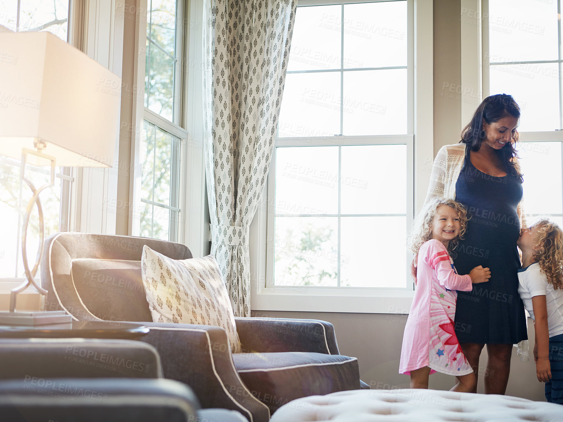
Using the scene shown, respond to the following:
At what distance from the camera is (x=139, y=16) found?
2601 millimetres

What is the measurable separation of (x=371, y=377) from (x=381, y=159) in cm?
140

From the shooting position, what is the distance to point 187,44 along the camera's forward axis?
344 centimetres

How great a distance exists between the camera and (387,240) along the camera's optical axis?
132 inches

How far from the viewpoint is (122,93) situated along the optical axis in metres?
2.48

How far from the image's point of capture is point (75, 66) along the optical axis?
1.42 m

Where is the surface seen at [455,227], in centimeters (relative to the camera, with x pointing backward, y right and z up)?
(-235, 80, -7)

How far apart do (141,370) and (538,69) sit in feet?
10.5

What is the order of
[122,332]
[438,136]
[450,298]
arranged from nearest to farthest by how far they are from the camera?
[122,332]
[450,298]
[438,136]

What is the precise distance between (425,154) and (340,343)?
4.29 feet

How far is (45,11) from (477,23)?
2548mm

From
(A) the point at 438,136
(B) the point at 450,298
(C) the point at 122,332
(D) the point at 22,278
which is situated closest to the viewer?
(C) the point at 122,332

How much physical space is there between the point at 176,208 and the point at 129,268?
1490mm

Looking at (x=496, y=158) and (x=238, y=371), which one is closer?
(x=238, y=371)

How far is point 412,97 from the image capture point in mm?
3402

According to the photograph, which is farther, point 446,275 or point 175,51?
point 175,51

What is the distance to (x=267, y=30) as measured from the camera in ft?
11.2

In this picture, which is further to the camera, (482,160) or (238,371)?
(482,160)

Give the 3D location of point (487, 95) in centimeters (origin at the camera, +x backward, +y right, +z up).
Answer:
(-329, 133, 74)

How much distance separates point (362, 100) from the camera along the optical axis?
11.4ft

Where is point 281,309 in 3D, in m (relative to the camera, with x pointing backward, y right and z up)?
(-3.30, 0.00, -0.63)

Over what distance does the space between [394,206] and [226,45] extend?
59.9 inches

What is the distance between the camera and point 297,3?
3.46 metres
